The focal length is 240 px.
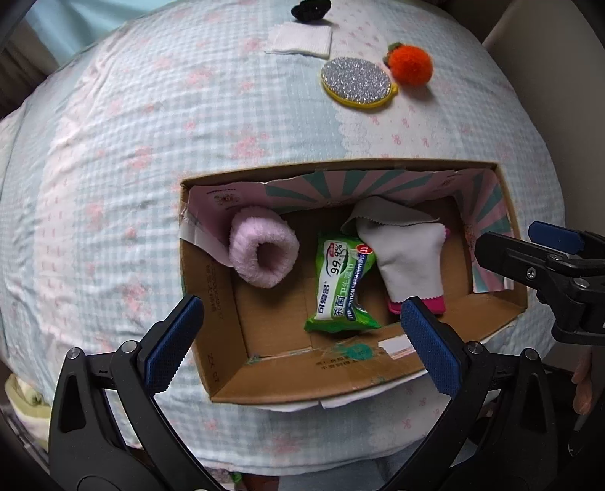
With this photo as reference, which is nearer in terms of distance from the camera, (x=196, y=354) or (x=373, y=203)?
(x=196, y=354)

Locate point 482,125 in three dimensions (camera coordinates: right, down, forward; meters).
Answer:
(0.331, -0.213, 0.292)

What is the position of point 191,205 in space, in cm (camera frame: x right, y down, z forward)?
(-8.6, -3.1, 16.7)

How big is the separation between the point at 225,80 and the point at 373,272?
13.35 inches

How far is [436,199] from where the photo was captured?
26.4cm

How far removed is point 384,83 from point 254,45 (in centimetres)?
22.9

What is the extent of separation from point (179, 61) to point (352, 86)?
1.005 ft

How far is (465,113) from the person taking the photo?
29.3 cm

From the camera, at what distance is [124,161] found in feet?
0.839

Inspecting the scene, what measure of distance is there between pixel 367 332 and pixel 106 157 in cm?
43.9

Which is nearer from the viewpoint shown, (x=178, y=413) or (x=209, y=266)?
(x=209, y=266)

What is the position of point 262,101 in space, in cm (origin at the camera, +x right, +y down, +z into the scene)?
(-5.5, -19.7, 27.7)

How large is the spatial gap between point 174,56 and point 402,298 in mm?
521

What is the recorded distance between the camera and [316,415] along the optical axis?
232 millimetres

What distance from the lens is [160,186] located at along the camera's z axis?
257mm

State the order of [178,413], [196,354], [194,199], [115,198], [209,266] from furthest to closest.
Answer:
[115,198], [178,413], [209,266], [194,199], [196,354]

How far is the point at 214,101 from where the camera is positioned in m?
0.272

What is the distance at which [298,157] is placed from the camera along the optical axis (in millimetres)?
272

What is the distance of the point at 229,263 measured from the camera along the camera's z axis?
222mm

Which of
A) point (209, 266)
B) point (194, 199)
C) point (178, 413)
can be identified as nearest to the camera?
point (194, 199)

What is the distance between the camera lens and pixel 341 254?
8.77 inches

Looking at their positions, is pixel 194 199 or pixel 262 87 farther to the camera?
pixel 262 87

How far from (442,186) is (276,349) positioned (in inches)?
9.96
